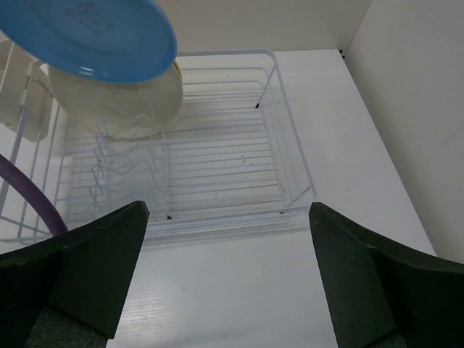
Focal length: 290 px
How far should the hand move laterally to line up with the blue plate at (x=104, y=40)? 0.171 m to the left
Am I, at my fingertips, closer than 0.2 m to the rack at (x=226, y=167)? (yes/no) No
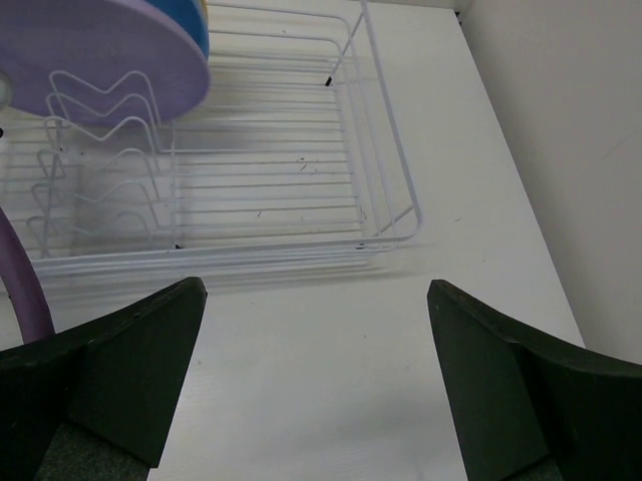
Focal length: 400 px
How far should the hand move laterally to line up with the dish rack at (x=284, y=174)? 0.048 m to the left
Am I, at my fingertips, closer than 0.17 m to the blue plate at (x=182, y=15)? (yes/no) No
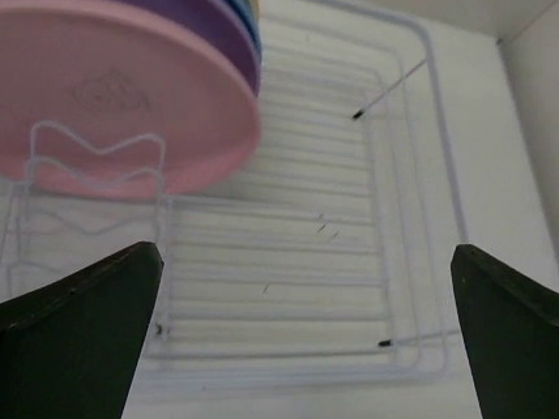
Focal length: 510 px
Am I, at my fingertips, closer than 0.13 m to the dish rack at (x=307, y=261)? (yes/no) No
